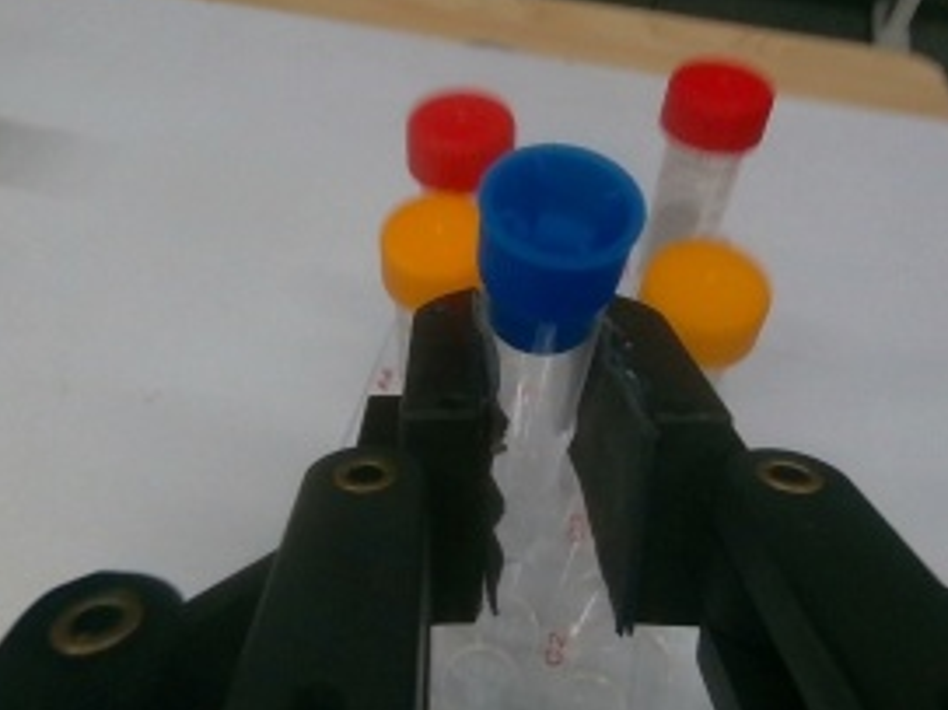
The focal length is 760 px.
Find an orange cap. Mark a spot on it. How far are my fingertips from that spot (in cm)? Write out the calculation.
Where the fingertips would meet: pixel (517, 361), depth ≈ 11.2 cm
Orange cap: pixel (708, 292), depth ≈ 12.2 cm
Ahead = object depth − fingertip depth = 12.2 − 11.2 = 1.0 cm
Right of the fingertips ≈ 3.2 cm
Down from the fingertips ≈ -1.1 cm
Distance = √(ahead² + right² + down²) = √(1.0² + 3.2² + (-1.1)²) = 3.5 cm
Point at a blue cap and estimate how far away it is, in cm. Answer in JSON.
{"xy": [557, 197], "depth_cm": 6.6}
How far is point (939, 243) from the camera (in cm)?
30.3
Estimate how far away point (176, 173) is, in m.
0.325
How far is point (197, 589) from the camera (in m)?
0.211
